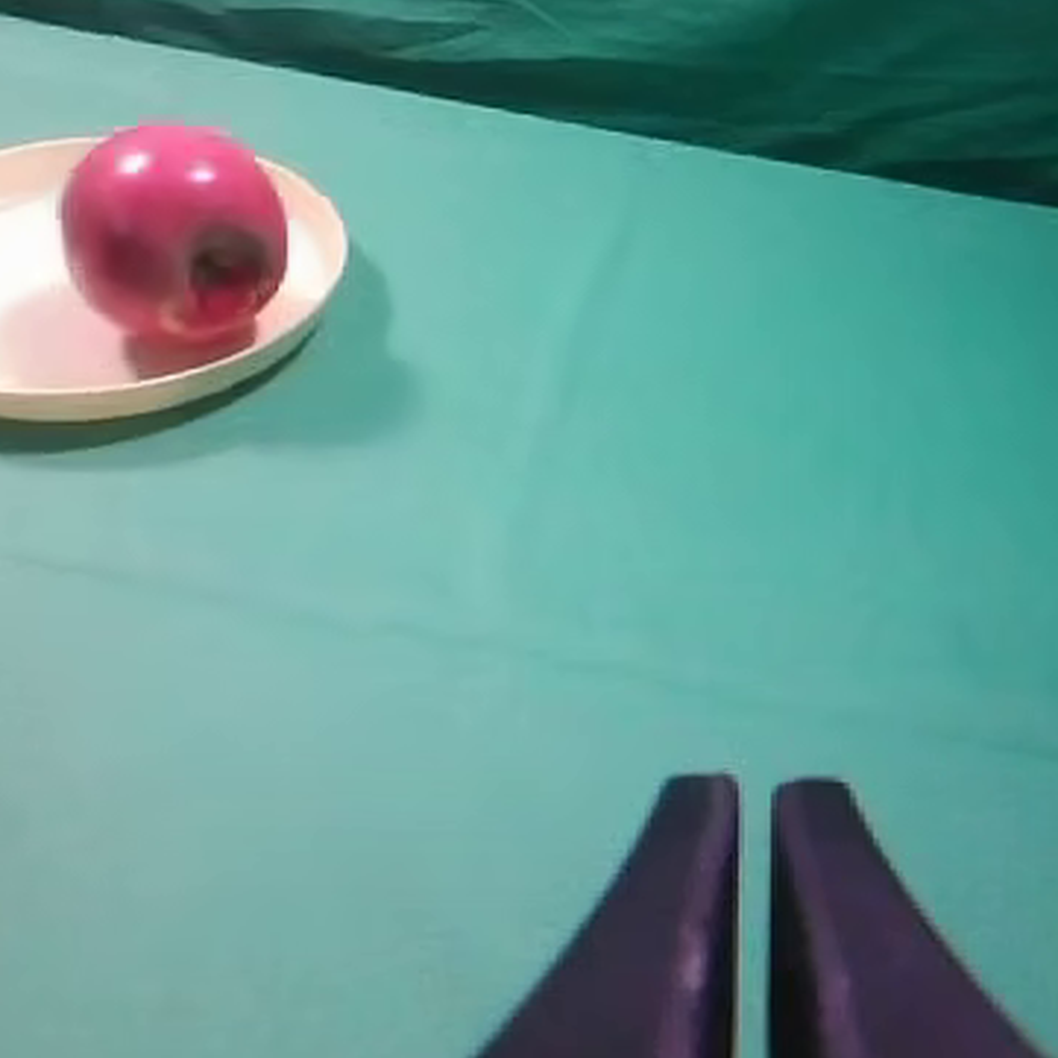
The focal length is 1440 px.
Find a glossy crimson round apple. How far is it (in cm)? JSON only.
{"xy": [171, 209], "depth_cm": 50.5}
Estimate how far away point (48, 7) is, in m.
0.785
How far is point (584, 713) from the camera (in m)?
0.449
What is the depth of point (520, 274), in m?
0.631
